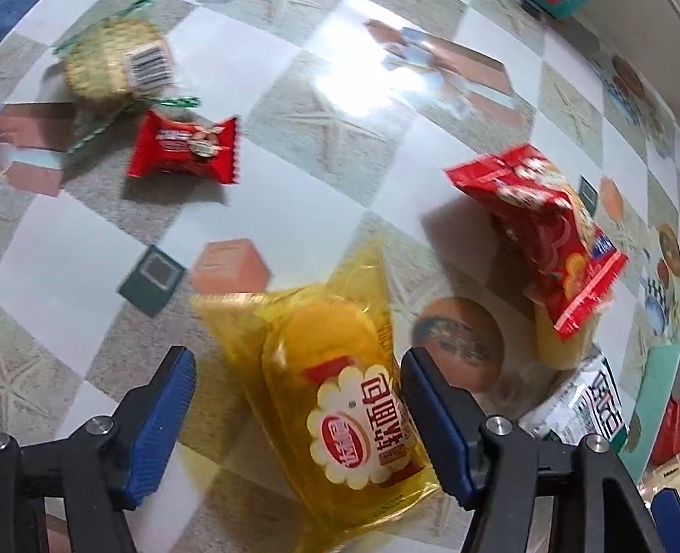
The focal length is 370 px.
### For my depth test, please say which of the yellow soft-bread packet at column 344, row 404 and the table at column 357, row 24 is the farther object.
table

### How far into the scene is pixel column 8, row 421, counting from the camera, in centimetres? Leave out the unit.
10.4

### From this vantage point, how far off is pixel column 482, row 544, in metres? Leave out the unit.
0.046

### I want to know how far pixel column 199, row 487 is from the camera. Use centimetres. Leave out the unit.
12.5

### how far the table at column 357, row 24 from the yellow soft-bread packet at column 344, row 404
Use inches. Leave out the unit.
7.4

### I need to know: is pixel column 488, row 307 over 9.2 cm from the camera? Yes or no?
Yes

